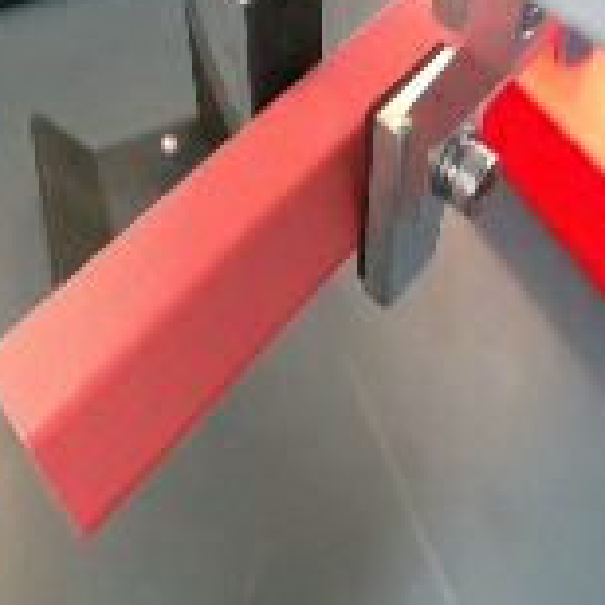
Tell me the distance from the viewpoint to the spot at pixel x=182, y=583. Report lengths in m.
0.26 m.
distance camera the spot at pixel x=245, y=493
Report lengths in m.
0.28 m.
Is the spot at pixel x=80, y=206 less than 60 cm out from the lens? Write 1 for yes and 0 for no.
1
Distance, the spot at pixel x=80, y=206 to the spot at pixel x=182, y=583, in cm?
17 cm.
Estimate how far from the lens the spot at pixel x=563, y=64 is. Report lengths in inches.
14 in.
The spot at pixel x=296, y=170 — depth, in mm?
118 mm.
